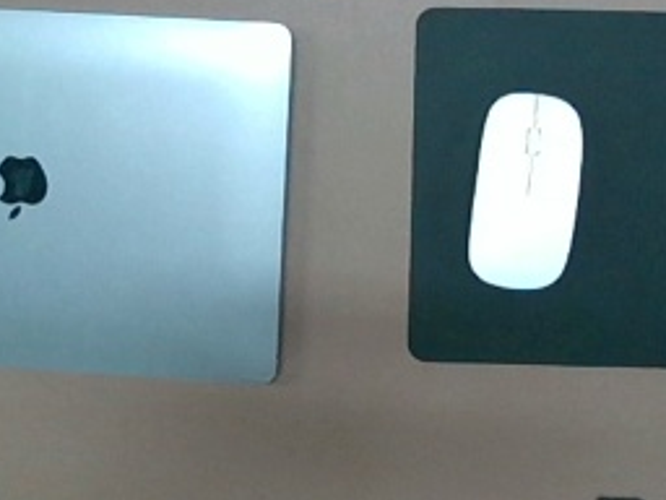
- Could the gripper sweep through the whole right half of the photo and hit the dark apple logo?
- no
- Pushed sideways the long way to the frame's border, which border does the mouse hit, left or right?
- left
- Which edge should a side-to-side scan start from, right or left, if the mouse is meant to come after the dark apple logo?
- left
